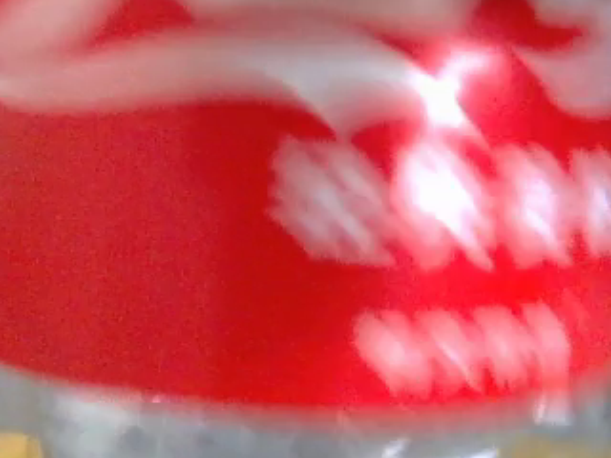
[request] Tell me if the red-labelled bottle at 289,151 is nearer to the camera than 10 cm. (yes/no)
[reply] Yes
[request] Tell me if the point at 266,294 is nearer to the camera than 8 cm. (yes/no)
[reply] Yes
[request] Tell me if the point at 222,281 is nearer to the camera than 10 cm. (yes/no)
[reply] Yes
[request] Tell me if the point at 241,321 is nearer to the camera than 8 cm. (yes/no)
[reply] Yes
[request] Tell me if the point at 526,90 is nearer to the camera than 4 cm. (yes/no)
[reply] No
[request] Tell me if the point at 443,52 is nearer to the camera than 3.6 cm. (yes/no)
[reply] No
